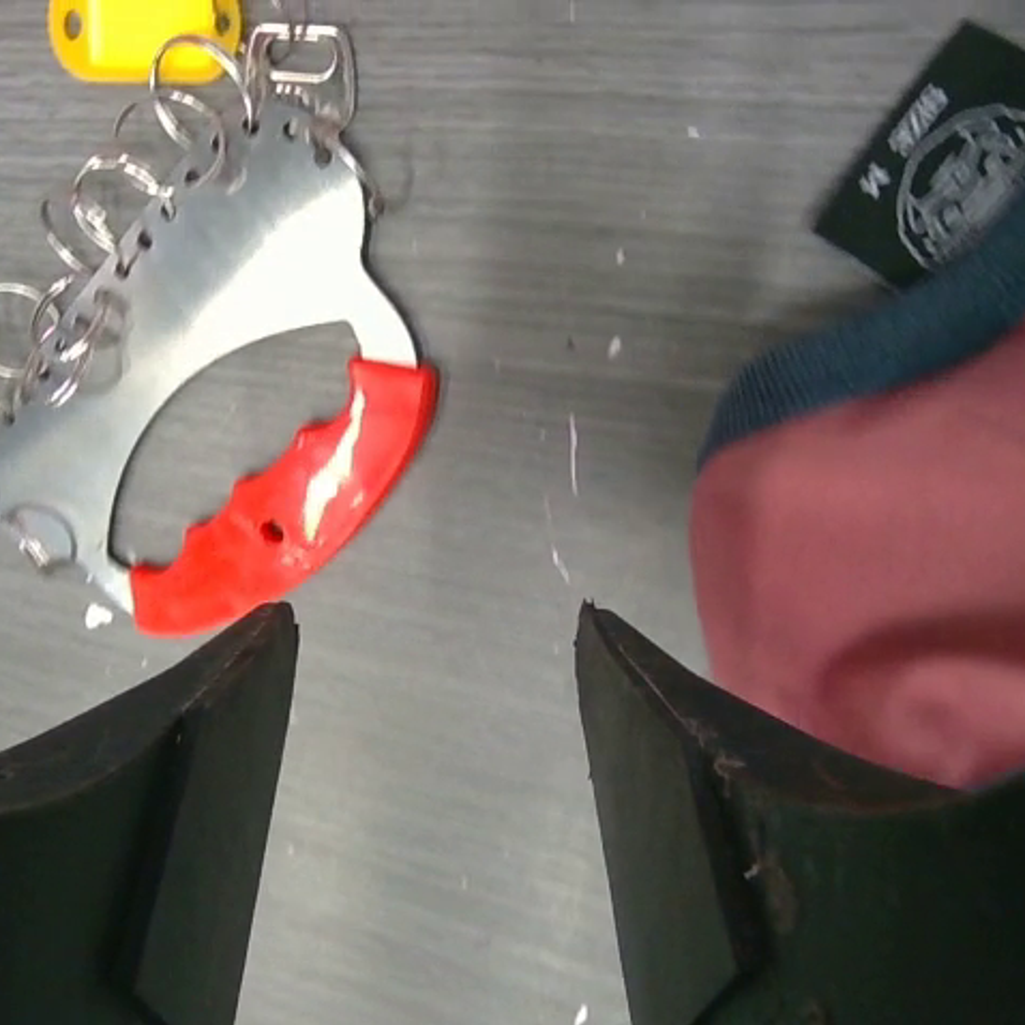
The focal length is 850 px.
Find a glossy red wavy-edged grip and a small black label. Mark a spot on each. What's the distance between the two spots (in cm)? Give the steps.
Glossy red wavy-edged grip: pixel (288, 515), depth ≈ 20.5 cm
Small black label: pixel (968, 134), depth ≈ 13.5 cm
Difference in the image plane ≈ 13.7 cm
Depth difference = 20.5 − 13.5 = 7.0 cm
Total distance = √(difference in the image plane² + depth difference²) = √(13.7² + 7.0²) = 15.4 cm
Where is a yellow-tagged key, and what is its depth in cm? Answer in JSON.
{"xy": [106, 41], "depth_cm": 17.7}
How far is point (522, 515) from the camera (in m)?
0.190
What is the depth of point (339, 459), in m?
0.194
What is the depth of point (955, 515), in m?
0.145
